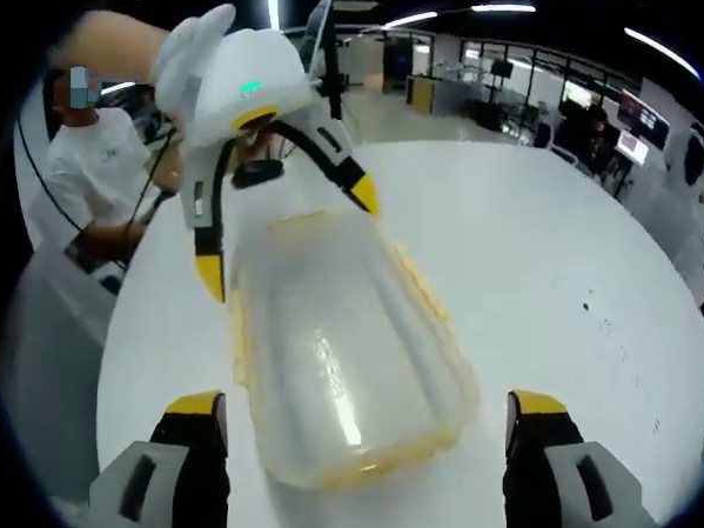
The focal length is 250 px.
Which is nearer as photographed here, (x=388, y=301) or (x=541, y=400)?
(x=541, y=400)

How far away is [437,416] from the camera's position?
147 millimetres

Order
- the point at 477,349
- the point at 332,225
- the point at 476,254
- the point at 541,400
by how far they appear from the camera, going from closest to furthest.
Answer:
the point at 541,400
the point at 477,349
the point at 476,254
the point at 332,225

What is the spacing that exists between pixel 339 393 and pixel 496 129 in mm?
4786

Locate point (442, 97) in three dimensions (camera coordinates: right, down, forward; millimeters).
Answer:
(1515, -2937, 3414)

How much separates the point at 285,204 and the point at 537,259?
35.7cm

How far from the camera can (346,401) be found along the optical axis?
161 millimetres

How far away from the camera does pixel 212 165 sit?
0.14m

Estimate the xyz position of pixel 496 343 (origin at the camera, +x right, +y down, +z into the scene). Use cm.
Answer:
(12.6, 6.9, 18.3)

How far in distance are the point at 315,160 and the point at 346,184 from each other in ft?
0.10

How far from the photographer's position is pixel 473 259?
0.26 meters

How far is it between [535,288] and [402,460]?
8.73 inches

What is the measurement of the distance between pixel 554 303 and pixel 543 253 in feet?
0.28

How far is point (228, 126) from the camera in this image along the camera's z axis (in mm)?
102

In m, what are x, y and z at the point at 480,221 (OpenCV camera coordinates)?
(0.174, -0.060, 0.306)

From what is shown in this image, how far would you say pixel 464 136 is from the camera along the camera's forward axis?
2880 mm

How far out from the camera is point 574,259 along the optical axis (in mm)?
249

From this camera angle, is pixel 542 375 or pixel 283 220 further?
pixel 283 220

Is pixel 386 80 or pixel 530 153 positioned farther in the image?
pixel 386 80

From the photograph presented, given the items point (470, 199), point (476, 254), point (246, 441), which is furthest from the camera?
point (470, 199)

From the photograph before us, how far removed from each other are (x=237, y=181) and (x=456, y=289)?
1.283 ft

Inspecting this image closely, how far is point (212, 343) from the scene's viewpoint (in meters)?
0.20

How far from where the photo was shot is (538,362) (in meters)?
0.16
